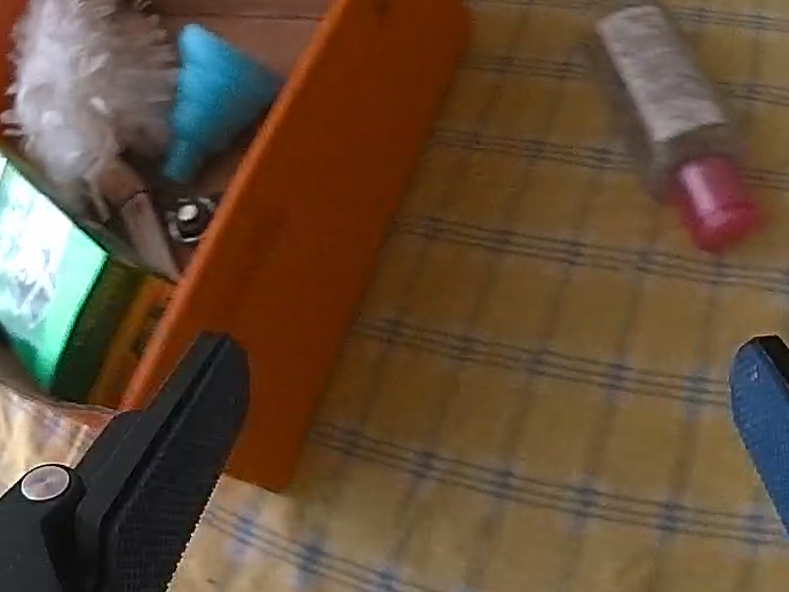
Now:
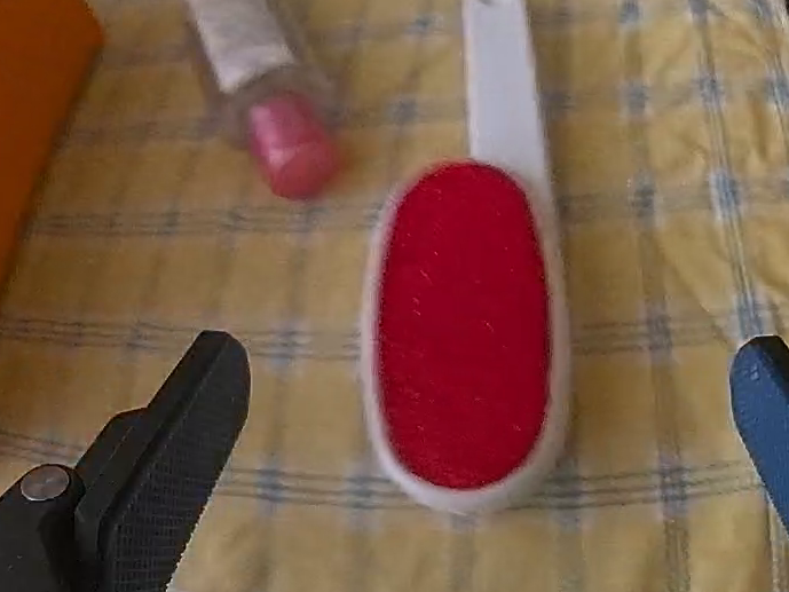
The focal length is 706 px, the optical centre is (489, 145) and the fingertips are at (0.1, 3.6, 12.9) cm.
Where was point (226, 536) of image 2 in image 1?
[622, 562]
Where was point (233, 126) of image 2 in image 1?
[659, 173]
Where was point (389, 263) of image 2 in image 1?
out of view
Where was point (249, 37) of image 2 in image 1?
[679, 87]
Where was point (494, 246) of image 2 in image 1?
out of view
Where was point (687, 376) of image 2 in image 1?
out of view
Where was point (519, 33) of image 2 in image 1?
out of view
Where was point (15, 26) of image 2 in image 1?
[414, 21]
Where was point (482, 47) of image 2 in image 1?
out of view
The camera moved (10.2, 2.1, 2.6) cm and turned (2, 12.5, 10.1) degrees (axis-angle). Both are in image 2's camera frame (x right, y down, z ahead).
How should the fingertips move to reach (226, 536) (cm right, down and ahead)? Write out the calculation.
Match in image 1: (622, 562)
Lens distortion: too large to triangulate
Depth by eye ≈ 17.7 cm
Right of the camera ≈ -7.9 cm
Down from the camera ≈ 11.7 cm
From the fingertips = (right, down, depth) - fingertips = (-7.9, 11.7, 17.7) - (0.1, 3.6, 12.9) = (-8.0, 8.1, 4.8) cm
Would closing now pinch that exact spot? no
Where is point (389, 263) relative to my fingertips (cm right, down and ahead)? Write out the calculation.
Match in image 1: out of view, so can't triangulate
Depth by eye ≈ 20.1 cm
Right of the camera = (x - centre x) * depth / focal length = (389 - 489) * 20.1 / 706 = -2.8 cm
Down from the camera = (y - centre y) * depth / focal length = (263 - 145) * 20.1 / 706 = 3.4 cm
From the fingertips = (right, down, depth) - fingertips = (-2.8, 3.4, 20.1) - (0.1, 3.6, 12.9) = (-2.9, -0.2, 7.2) cm
Would closing now pinch that exact spot? no
